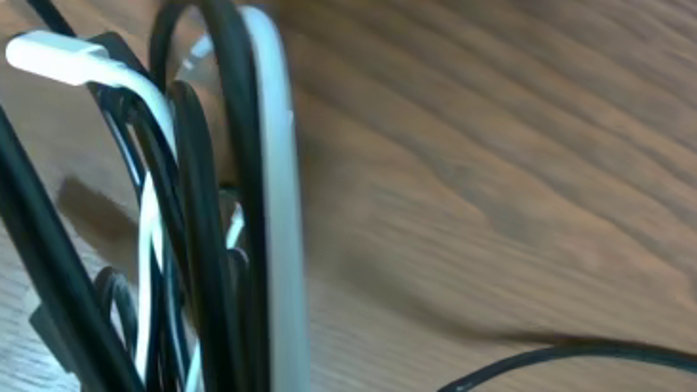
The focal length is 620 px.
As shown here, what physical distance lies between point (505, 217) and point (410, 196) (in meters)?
0.04

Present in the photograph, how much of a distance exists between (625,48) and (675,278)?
84 millimetres

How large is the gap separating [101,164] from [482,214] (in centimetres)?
13.4

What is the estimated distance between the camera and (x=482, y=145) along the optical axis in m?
0.23

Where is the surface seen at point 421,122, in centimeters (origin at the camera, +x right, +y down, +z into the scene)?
(2.4, -2.5, 22.3)

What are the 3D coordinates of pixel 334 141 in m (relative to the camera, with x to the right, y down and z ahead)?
(-0.006, -0.018, 0.218)

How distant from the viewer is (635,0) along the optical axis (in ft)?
0.77

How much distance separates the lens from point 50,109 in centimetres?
20.1

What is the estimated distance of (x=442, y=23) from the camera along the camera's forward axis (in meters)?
0.22

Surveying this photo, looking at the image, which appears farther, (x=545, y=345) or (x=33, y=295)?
(x=545, y=345)

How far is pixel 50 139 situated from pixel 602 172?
0.19 meters

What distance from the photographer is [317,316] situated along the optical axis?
21.9 cm

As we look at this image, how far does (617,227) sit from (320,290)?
0.11 m

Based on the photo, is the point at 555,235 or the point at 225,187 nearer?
the point at 225,187

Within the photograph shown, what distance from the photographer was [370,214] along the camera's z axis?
22.1 cm

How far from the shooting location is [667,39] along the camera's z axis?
236 millimetres

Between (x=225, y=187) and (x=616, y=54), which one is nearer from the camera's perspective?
(x=225, y=187)

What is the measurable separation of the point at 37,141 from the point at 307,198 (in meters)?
0.10

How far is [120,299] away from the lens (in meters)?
0.20

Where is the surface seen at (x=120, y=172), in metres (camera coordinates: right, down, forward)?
(-0.078, -0.008, 0.206)

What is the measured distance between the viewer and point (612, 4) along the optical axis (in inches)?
9.16
